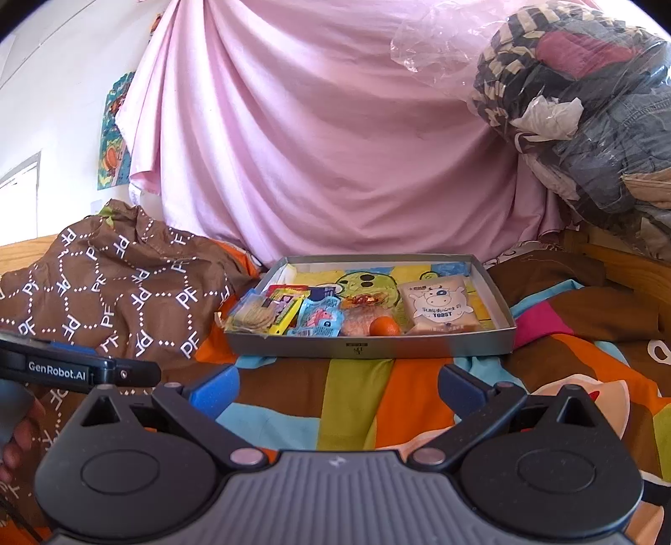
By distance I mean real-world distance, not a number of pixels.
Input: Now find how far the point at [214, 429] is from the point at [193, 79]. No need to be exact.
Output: 30 inches.
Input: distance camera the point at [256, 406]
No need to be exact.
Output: 12 inches.
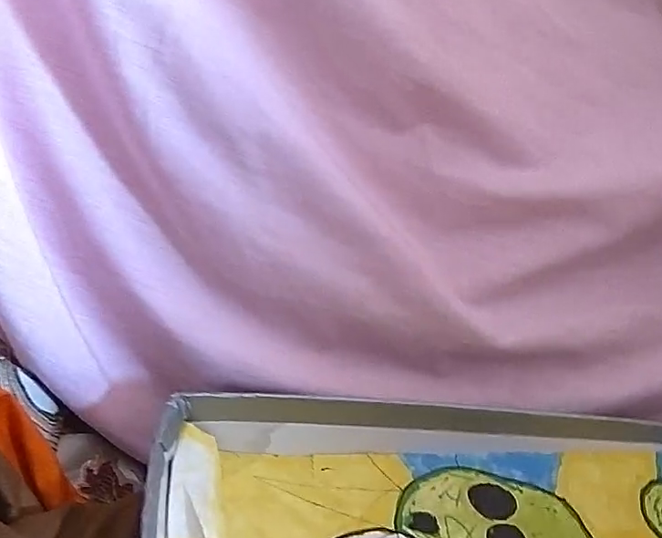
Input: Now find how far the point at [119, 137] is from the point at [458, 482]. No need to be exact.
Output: 9 inches.
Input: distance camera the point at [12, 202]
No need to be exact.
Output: 11 inches.
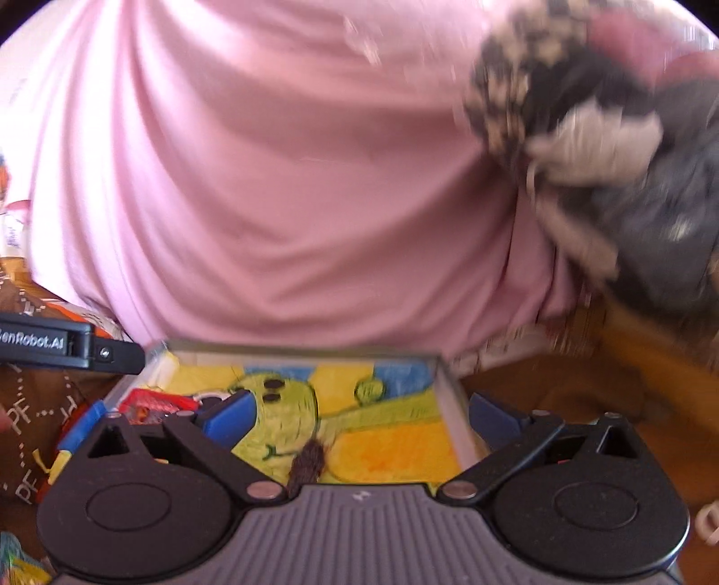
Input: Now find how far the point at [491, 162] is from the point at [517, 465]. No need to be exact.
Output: 18 inches.
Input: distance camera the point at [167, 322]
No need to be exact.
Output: 15 inches.
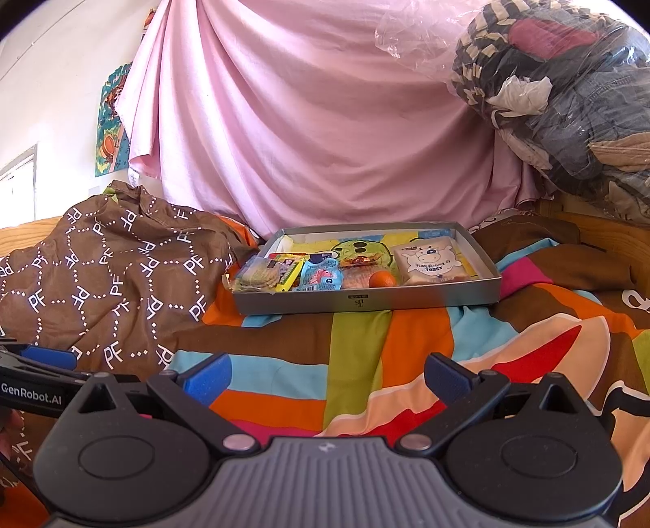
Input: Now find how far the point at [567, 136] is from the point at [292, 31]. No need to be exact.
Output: 25 inches.
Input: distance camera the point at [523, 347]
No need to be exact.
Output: 10 inches.
